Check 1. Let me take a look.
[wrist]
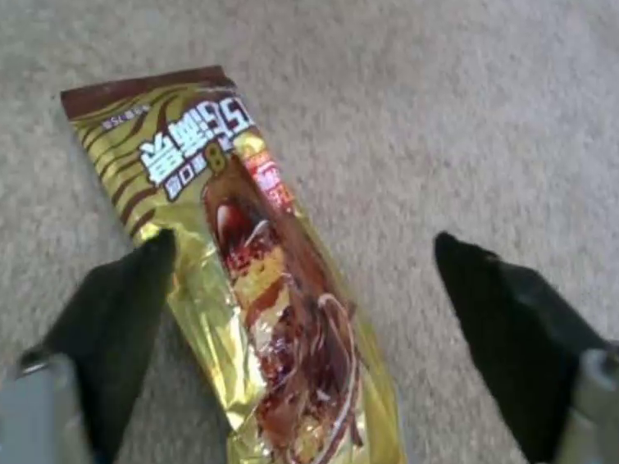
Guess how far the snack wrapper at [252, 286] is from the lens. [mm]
I'd say 136 millimetres.

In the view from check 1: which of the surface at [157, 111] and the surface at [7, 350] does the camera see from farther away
The surface at [157, 111] is more distant.

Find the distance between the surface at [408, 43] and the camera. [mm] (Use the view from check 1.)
264 millimetres.

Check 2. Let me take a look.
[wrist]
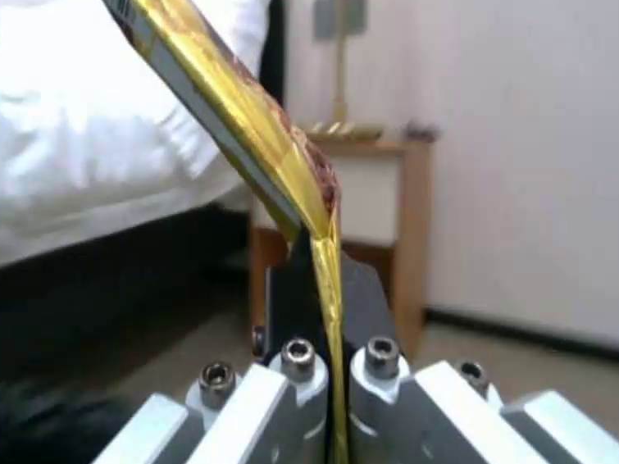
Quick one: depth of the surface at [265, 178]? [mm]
120 millimetres.

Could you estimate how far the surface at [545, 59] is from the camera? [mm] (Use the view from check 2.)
That's 1084 millimetres.

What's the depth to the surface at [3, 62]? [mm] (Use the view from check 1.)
Roughly 155 millimetres from the viewpoint.

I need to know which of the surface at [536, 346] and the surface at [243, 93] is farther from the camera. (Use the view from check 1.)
Looks like the surface at [243, 93].

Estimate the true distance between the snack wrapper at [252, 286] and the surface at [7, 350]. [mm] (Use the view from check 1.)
I get 79 millimetres.

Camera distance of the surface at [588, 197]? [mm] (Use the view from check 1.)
Roughly 273 millimetres.

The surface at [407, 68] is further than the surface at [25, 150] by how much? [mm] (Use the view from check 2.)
It's 681 millimetres farther away.

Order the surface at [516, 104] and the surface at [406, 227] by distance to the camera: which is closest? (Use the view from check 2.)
The surface at [406, 227] sits closer.

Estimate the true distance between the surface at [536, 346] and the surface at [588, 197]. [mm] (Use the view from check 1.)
Looks like 224 millimetres.

